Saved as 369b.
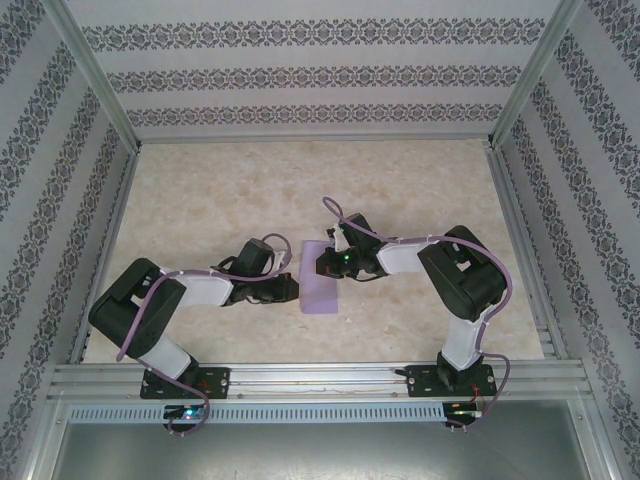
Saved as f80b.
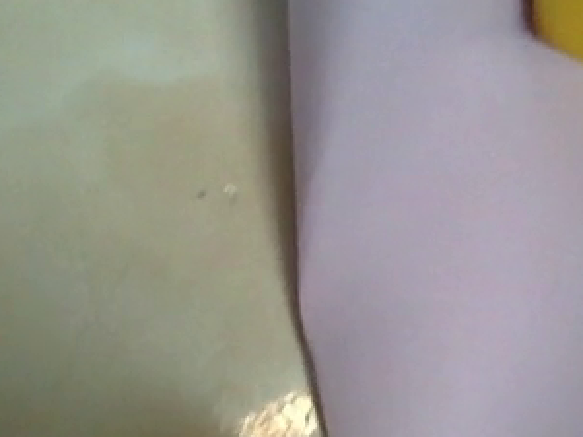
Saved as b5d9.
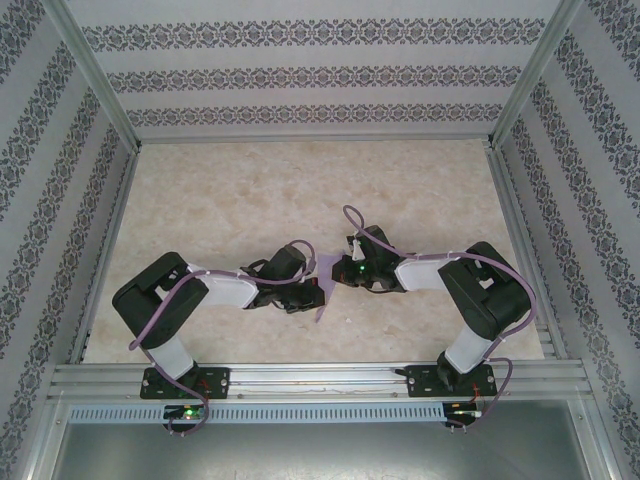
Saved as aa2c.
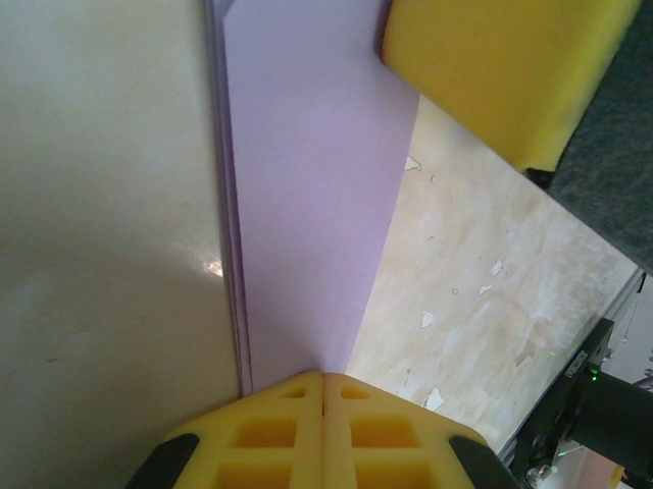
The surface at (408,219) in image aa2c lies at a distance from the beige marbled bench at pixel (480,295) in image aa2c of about 66 mm.
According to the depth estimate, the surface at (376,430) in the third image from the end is 90 mm from the camera.
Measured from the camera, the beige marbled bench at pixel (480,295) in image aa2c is 151 mm away.
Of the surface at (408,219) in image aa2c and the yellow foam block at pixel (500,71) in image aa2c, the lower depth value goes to the yellow foam block at pixel (500,71) in image aa2c.
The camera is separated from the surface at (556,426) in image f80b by 109 mm.
